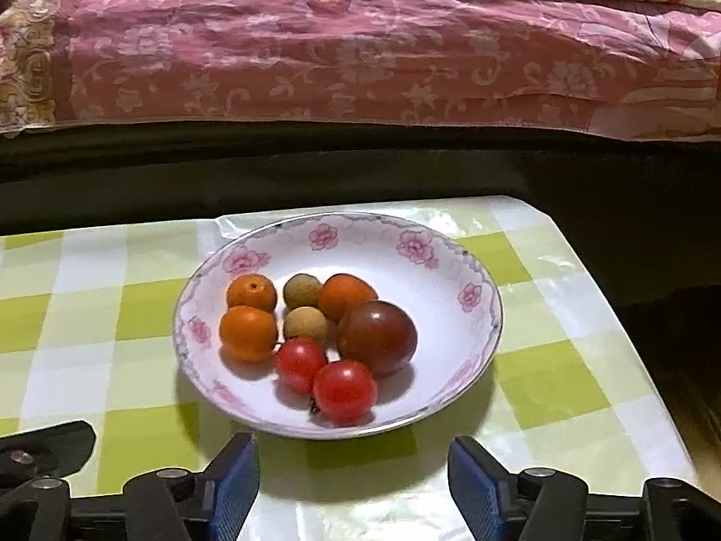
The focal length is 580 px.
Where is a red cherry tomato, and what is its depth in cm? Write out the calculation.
Pixel: (343, 389)
Opposite edges: (322, 413), (367, 368)
Size in the image = sqrt((367 - 322)^2 + (413 - 368)^2) = 64 px
Physical size: about 3.0 cm
Depth = focal length * physical size / size in the image = 580 * 3.0 / 64 = 27.2 cm
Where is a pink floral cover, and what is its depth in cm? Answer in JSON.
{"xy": [300, 45], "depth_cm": 37.4}
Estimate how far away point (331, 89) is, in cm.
39.4
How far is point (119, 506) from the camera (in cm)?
8.6
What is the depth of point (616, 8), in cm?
39.3
